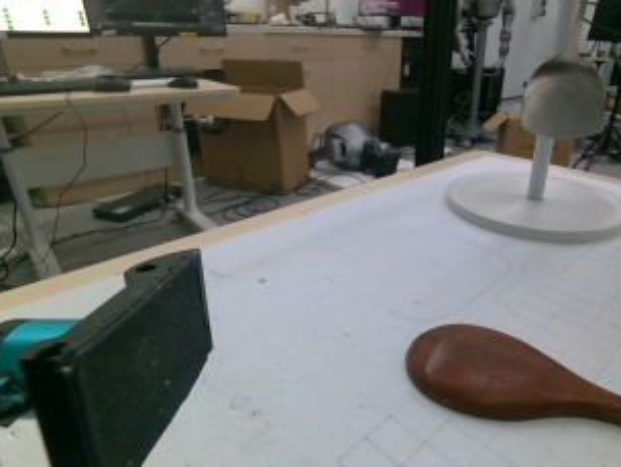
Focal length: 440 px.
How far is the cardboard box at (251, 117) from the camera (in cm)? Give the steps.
True size ≈ 67.9 cm
Endpoints: (248, 189), (254, 63)
Size in pixels = √((254 − 248)² + (189 − 63)²) = 126 px
Distance = focal length × true size / size in pixels = 440 × 67.9 / 126 = 237.1 cm
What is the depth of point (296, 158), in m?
2.404
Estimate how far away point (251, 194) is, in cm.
238.8
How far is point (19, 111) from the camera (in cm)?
116.9
